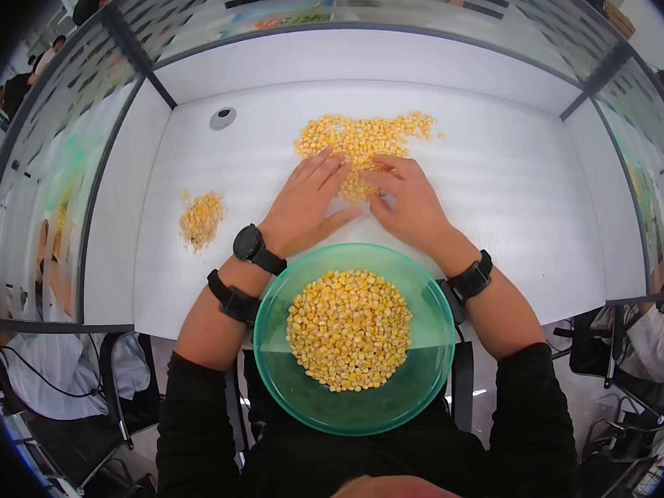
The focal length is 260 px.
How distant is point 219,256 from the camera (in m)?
0.38

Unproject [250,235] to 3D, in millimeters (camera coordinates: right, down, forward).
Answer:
(-102, -16, 306)

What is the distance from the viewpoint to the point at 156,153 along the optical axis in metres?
0.42

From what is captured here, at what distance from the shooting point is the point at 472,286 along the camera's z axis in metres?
0.29

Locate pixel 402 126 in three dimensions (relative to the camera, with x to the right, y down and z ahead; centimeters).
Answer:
(12.2, -21.8, 40.1)

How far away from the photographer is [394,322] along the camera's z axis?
0.33 meters

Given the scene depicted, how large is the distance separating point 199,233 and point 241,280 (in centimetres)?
13.7

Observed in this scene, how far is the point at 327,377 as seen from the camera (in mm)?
326

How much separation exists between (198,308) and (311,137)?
0.32 metres

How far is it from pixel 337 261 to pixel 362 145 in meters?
0.20

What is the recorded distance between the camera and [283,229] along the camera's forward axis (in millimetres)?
323

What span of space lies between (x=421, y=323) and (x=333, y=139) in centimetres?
32.2

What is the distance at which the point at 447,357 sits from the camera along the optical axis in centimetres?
26.2

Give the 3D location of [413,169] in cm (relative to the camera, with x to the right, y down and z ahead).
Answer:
(11.3, -11.2, 33.4)

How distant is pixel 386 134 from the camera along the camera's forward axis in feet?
1.31

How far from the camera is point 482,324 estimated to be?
0.30m
